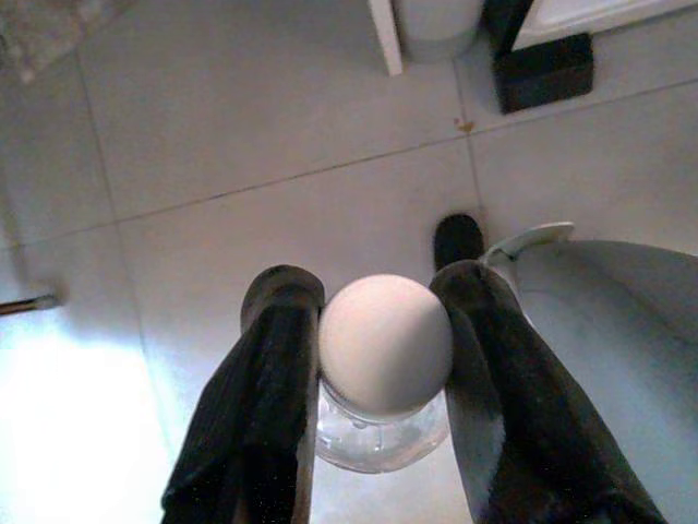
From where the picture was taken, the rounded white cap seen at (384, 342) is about 8.0 cm away.
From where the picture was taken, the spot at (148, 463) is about 77.7 cm away.
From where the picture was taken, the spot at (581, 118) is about 57.7 cm away.
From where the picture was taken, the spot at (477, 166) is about 61.0 cm away.
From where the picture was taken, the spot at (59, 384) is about 80.7 cm away.
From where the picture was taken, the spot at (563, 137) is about 58.4 cm away.
